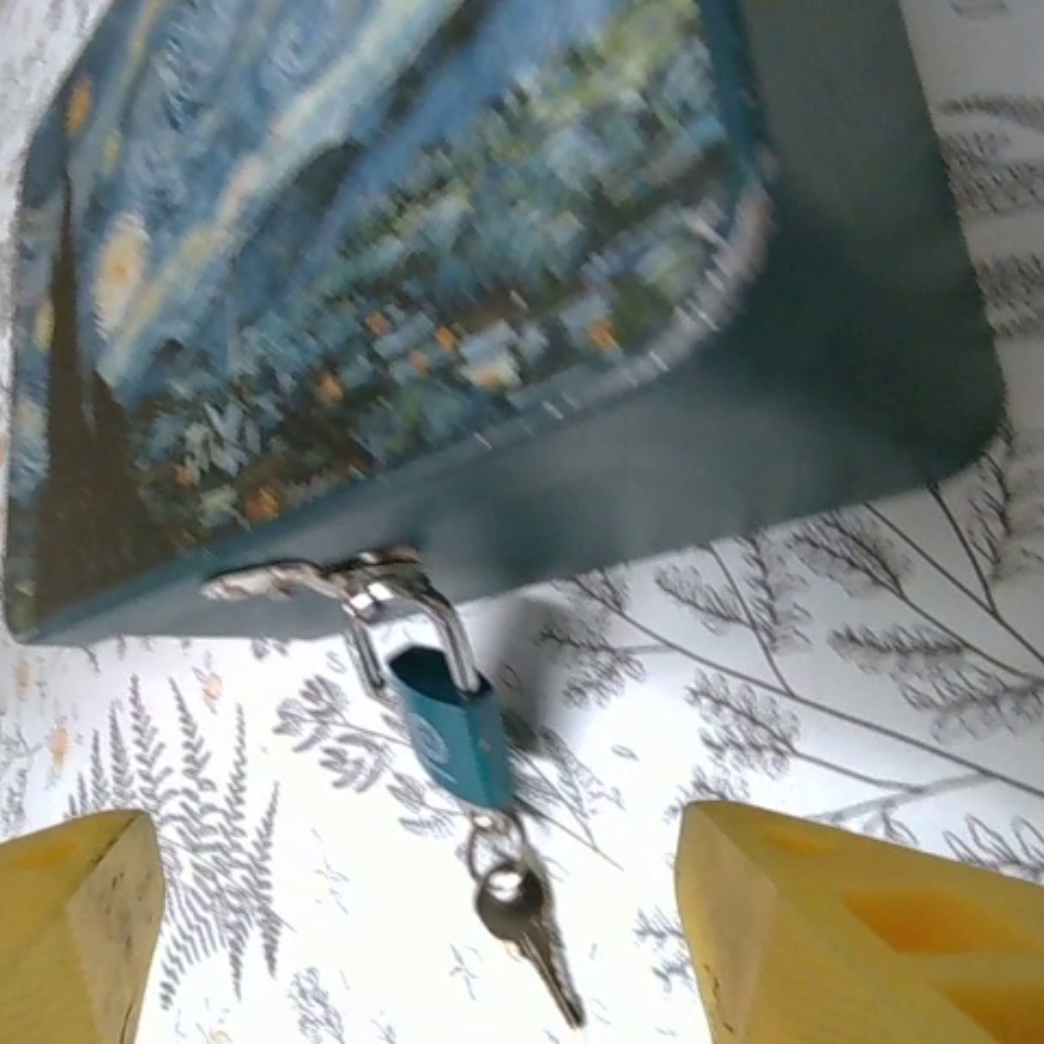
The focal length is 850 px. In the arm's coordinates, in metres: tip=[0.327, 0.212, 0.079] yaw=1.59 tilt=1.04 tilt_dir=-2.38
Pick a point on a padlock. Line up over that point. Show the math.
Padlock: at (449, 729)
Going straight down, the gripper lands at: (724, 806)
Error right in the picture: about -0.038 m
Error up in the picture: about 0.013 m
Picture right, in the arm's axes = (cos(yaw), sin(yaw)) = (cos(1.59), sin(1.59)) = (-0.019, 1.000)
Picture up, in the arm's axes = (-sin(yaw), cos(yaw)) = (-1.000, -0.019)
Move = error right * picture right + error up * picture up = -0.038 * (-0.019, 1.000) + 0.013 * (-1.000, -0.019) = (-0.012, -0.038) m
New position = tip + move = (0.327, 0.212) + (-0.012, -0.038) = (0.315, 0.174) m
Length of the move = sqrt((-0.012)^2 + (-0.038)^2) = 0.040 m
Lined up before moving (within 0.02 m)? 0.040 >= 0.02, so no
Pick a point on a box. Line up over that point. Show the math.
Box: at (425, 240)
Going straight down, the gripper lands at: (724, 806)
Error right in the picture: about 0.017 m (as if seen from straight overhead; perspective puts the point's pixel left of the landing spot)
Error up in the picture: about 0.062 m
Picture right, in the arm's axes = (cos(yaw), sin(yaw)) = (cos(1.59), sin(1.59)) = (-0.019, 1.000)
Picture up, in the arm's axes = (-sin(yaw), cos(yaw)) = (-1.000, -0.019)
Move = error right * picture right + error up * picture up = 0.017 * (-0.019, 1.000) + 0.062 * (-1.000, -0.019) = (-0.062, 0.016) m
New position = tip + move = (0.327, 0.212) + (-0.062, 0.016) = (0.265, 0.228) m
Length of the move = sqrt((-0.062)^2 + 0.016^2) = 0.064 m
Lined up before moving (within 0.02 m)? 0.064 >= 0.02, so no
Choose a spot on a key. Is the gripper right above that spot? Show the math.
Key: at (516, 910)
Going straight down, the gripper lands at: (724, 806)
Error right in the picture: about -0.043 m
Error up in the picture: about -0.020 m
Picture right, in the arm's axes = (cos(yaw), sin(yaw)) = (cos(1.59), sin(1.59)) = (-0.019, 1.000)
Picture up, in the arm's axes = (-sin(yaw), cos(yaw)) = (-1.000, -0.019)
Move = error right * picture right + error up * picture up = -0.043 * (-0.019, 1.000) + (-0.020) * (-1.000, -0.019) = (0.021, -0.043) m
New position = tip + move = (0.327, 0.212) + (0.021, -0.043) = (0.348, 0.169) m
Length of the move = sqrt(0.021^2 + (-0.043)^2) = 0.048 m
Lined up (within 0.02 m)? 0.048 >= 0.02, so no
